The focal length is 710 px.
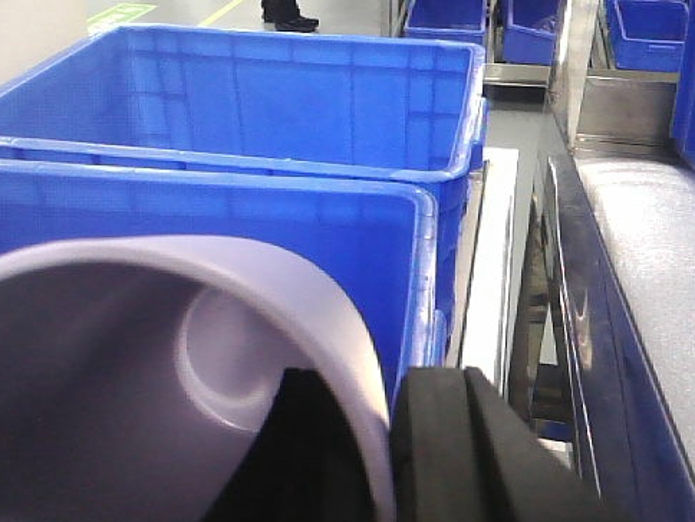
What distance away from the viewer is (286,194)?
0.481 meters

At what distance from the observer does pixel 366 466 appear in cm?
9.7

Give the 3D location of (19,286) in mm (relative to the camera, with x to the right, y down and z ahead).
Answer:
(-51, 4, 114)

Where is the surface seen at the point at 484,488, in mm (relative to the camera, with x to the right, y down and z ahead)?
(17, 28, 89)

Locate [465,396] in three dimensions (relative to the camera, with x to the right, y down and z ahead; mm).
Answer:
(18, 21, 109)

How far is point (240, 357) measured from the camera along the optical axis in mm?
186

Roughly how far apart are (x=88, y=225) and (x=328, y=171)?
0.582ft

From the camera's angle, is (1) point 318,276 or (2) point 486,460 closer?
(2) point 486,460

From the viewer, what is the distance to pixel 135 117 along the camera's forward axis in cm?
84.2

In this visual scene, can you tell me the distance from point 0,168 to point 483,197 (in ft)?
1.498

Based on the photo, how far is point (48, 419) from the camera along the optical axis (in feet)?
0.489

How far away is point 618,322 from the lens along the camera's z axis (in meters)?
0.420

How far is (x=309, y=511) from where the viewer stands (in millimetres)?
89

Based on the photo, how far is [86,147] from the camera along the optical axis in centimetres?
54.4

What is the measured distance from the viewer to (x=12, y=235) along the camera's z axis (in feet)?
1.760

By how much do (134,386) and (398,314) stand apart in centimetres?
35.9

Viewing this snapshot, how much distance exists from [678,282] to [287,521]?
38.5cm

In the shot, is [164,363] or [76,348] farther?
[164,363]

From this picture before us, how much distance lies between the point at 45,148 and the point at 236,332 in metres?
0.423

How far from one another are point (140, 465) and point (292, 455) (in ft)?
0.249

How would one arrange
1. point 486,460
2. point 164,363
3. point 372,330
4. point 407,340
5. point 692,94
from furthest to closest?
point 692,94 > point 372,330 > point 407,340 > point 164,363 > point 486,460

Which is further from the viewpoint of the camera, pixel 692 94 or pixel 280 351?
pixel 692 94

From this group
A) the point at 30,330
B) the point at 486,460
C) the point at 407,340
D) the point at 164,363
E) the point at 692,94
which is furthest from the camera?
the point at 692,94
